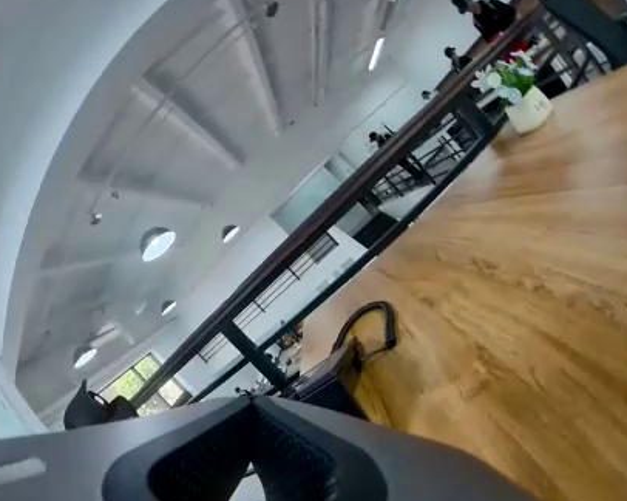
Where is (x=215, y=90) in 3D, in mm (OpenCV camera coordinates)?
(-1316, -2442, 3015)

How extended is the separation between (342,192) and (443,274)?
480 millimetres

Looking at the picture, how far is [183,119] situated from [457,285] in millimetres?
3774

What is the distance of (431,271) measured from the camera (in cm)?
42.8

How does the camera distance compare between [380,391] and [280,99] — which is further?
[280,99]

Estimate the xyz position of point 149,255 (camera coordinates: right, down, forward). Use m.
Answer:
(-1.915, 0.016, 2.327)

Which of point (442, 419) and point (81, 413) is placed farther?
point (81, 413)

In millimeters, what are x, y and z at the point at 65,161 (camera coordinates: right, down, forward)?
(-1270, -549, 802)

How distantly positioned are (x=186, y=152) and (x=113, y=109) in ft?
9.485

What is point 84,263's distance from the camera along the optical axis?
2.505 metres

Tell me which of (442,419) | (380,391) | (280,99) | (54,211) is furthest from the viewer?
(280,99)

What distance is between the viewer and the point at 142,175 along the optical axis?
9.497 ft

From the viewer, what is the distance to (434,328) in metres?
0.300

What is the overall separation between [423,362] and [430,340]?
3.5 centimetres

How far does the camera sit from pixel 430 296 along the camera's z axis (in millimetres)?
369

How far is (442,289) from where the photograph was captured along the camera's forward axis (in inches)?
14.06

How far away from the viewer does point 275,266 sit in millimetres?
804

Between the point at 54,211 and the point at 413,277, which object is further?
the point at 54,211

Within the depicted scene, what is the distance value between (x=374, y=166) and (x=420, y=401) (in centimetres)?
71.9

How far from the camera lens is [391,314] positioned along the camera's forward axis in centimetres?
40.1

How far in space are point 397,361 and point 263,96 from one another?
190.14 inches

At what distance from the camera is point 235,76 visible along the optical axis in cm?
311.1

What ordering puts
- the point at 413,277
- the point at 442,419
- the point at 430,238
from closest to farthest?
the point at 442,419, the point at 413,277, the point at 430,238
